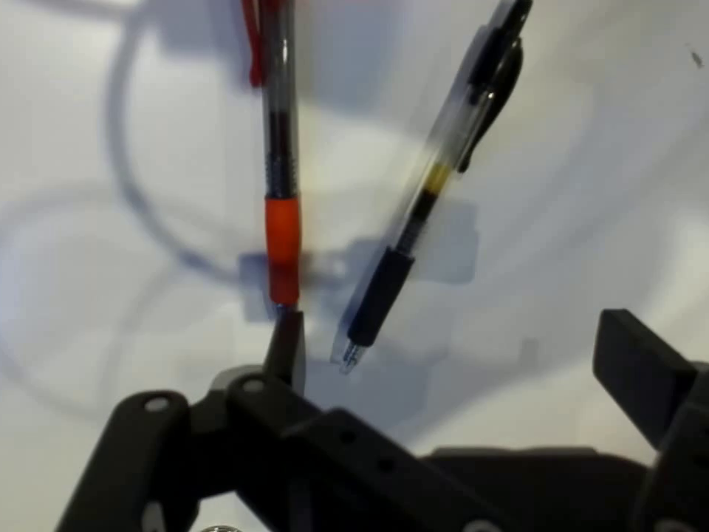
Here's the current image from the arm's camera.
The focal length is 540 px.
(1) Is the spot at pixel (145,412) nearer the camera than the spot at pixel (500,32), or is it the reverse?
Solution: The spot at pixel (145,412)
(2) What's the straight distance from the spot at pixel (41,455) over to the spot at pixel (500,32)? Report lengths in centimeters.
Solution: 22.8 centimeters
(3) Relative to the spot at pixel (538,473), how far back does the spot at pixel (41,455) sit? Report lengths in centimeters.
Solution: 12.2 centimeters
(4) How far away from the viewer does the spot at pixel (583,60) sit? Report lengths in centimeters.
Solution: 17.8 centimeters
(5) From the spot at pixel (583,60), how far is the spot at pixel (67,403)? Report lengths in centimeters.
Solution: 22.1 centimeters
(6) So how far away from us is the spot at pixel (67,403) in this picture? Report lengths in centimeters.
Solution: 20.5 centimeters
(7) If you stretched a string from the spot at pixel (422,222) straight to the spot at pixel (538,473), how long would it be? Report lengths in centimeters.
Solution: 10.7 centimeters
